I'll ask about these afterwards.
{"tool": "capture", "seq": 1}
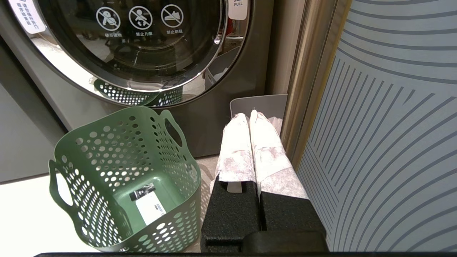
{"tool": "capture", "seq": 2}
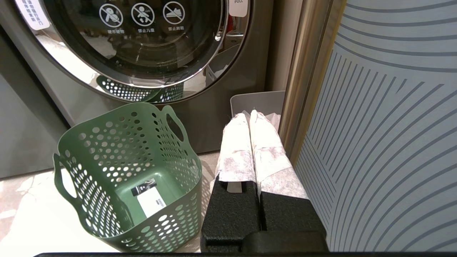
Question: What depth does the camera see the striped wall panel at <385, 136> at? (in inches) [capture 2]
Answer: 9.3 inches

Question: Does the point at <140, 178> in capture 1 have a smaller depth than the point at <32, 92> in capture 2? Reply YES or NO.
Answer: NO

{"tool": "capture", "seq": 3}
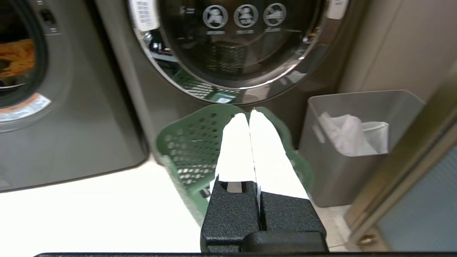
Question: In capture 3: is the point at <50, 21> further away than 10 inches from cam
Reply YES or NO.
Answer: YES

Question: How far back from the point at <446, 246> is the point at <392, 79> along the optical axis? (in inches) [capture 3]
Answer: 12.2 inches

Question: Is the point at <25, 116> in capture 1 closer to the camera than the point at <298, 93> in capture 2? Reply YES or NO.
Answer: NO

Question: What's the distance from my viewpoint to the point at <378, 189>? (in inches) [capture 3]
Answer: 23.9 inches

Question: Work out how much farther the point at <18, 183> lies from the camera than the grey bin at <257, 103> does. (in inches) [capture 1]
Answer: 4.5 inches

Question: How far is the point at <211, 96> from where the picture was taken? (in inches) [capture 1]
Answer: 28.9 inches

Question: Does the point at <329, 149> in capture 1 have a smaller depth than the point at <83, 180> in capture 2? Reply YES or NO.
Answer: YES

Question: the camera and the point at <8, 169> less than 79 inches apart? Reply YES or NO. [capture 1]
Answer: YES

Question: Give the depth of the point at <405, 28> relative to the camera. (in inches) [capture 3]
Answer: 25.0 inches

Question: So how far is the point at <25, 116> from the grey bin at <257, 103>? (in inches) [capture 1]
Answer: 28.4 inches

